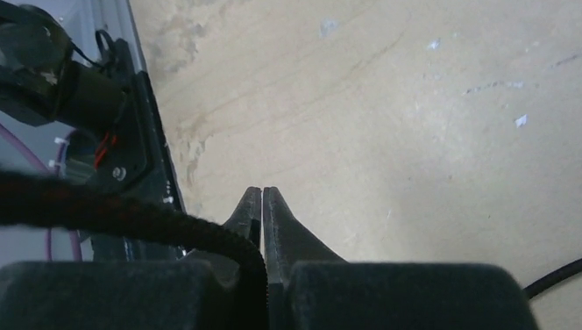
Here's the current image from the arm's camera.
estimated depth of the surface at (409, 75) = 24.8 cm
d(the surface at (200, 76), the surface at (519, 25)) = 25.7 cm
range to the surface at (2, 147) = 55.0 cm
